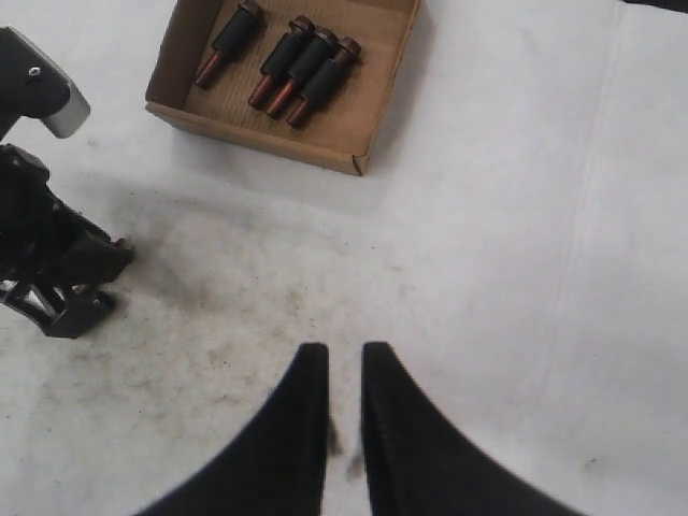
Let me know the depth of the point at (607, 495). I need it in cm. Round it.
31
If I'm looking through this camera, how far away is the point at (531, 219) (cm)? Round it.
35
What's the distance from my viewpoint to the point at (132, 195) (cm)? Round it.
39
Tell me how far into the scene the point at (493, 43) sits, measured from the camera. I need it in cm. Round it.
37
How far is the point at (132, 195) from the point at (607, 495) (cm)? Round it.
37
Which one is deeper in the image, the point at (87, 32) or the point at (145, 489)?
point at (87, 32)
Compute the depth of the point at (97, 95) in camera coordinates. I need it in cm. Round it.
41
